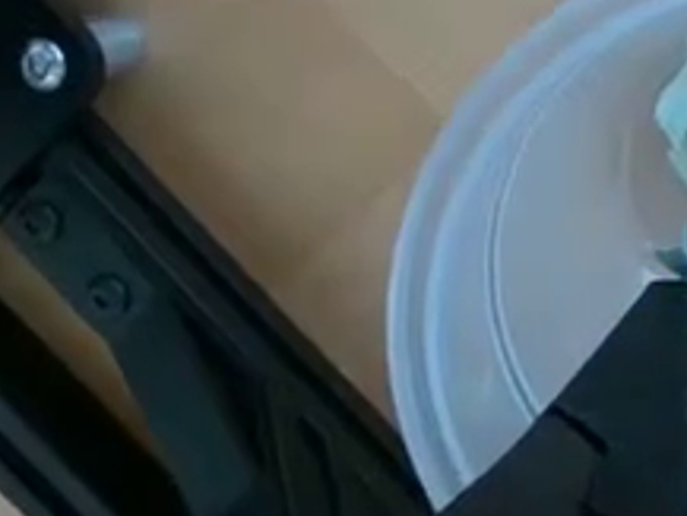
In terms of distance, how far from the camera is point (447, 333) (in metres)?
0.135

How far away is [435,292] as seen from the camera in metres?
0.132

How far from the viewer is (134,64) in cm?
23.2

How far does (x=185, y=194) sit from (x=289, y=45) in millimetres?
43

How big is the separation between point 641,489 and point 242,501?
0.154 meters

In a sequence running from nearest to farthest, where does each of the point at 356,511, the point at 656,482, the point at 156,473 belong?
the point at 656,482
the point at 356,511
the point at 156,473

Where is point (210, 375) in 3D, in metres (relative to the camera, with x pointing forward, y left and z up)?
(0.216, 0.025, -0.023)

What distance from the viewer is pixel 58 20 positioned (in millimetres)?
205

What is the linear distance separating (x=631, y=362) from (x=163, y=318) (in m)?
0.150

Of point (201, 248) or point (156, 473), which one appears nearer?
point (201, 248)

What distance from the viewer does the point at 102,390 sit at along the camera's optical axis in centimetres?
26.1

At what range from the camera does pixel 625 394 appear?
7.5 cm

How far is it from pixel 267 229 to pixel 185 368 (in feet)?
0.118

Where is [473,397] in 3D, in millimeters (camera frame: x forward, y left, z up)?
(140, -18, -19)

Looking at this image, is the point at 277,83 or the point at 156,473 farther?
the point at 156,473

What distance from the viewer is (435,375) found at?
134 mm

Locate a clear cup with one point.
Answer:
[489, 134]

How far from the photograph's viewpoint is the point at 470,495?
6.4 cm
